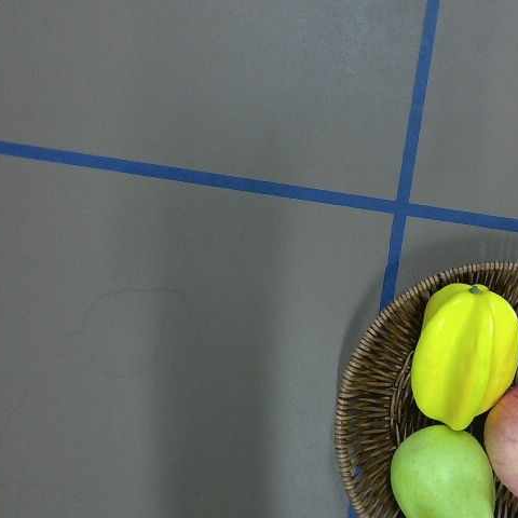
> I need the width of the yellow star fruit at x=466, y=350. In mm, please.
71 millimetres.
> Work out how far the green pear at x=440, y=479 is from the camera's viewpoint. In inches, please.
12.9 inches.
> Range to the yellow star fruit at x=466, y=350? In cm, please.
31.6 centimetres.
